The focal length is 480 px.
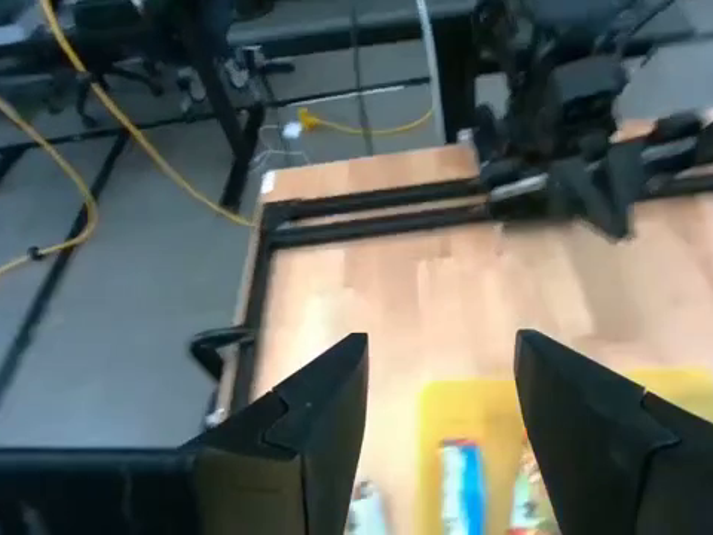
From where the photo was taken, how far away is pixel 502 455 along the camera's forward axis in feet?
1.415

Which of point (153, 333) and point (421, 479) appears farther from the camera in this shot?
point (153, 333)

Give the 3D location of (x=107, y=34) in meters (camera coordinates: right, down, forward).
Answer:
(-0.737, -0.693, 1.502)

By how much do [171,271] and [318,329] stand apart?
4.613 feet

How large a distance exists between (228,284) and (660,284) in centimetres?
145.3

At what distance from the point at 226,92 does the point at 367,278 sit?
148.3cm

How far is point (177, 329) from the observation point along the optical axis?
164.7 centimetres

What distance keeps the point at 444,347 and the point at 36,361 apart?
64.33 inches

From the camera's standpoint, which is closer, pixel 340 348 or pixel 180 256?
pixel 340 348

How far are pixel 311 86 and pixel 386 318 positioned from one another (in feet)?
6.796

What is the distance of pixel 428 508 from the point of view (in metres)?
0.415

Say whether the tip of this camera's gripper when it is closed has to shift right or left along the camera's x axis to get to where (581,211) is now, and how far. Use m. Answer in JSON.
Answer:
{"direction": "right", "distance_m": 0.173}

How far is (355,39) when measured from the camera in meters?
0.791

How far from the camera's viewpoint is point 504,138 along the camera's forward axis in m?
0.568

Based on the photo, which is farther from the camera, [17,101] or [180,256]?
[17,101]

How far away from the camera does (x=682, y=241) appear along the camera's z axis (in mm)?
553

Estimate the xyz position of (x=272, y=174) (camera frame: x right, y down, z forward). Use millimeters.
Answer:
(-129, -145, 767)

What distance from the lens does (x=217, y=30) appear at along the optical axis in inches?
68.66

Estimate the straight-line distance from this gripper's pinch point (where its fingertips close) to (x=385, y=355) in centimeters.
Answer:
42.7

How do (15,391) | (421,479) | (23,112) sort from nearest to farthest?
1. (421,479)
2. (15,391)
3. (23,112)

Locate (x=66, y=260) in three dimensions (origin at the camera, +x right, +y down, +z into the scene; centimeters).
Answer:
(-112.2, -2.5, 196.7)

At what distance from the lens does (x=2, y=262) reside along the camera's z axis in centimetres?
203.5

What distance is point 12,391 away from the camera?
1.610 metres

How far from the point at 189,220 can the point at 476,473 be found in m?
1.808

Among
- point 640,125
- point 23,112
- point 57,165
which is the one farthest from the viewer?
point 23,112

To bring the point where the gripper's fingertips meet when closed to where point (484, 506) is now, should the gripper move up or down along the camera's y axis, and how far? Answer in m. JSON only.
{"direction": "down", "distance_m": 0.188}

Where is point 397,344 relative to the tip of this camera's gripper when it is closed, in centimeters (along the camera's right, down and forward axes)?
(2.6, 6.5, 42.7)
